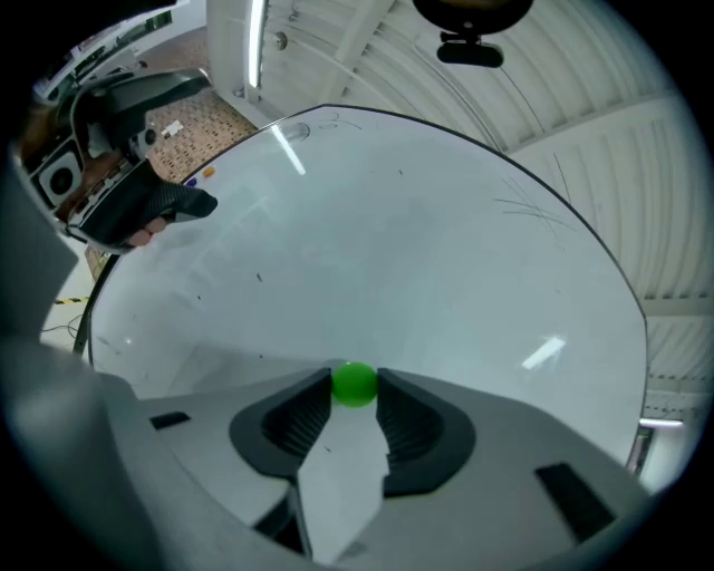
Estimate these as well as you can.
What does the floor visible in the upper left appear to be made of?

The floor appears to be made of brick or small tiles.

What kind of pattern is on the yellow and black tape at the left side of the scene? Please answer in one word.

Striped

I want to know how far the small round green magnet at (354,385) is from the camera. Measure in millimeters.

Close to 102 mm.

Determine the distance from the small round green magnet at (354,385) to point (471,280). Measure in millimeters.

Approximately 128 mm.

I want to know how far the glossy white whiteboard at (425,245) is from the camera. Measure in millimeters.

Estimated at 146 mm.

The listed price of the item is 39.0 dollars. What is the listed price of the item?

39.0 dollars

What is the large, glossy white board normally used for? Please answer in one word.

Writing

